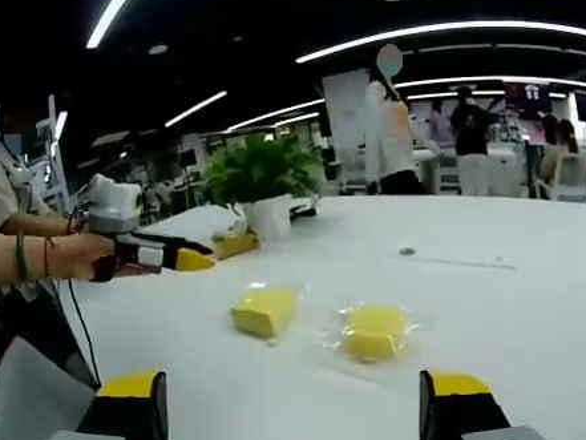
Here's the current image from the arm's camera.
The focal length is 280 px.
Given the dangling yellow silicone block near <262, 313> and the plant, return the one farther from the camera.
The plant.
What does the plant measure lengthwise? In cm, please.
Best guess, 36.1 centimetres.
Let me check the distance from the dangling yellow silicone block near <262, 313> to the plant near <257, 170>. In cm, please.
49.3 centimetres or so.
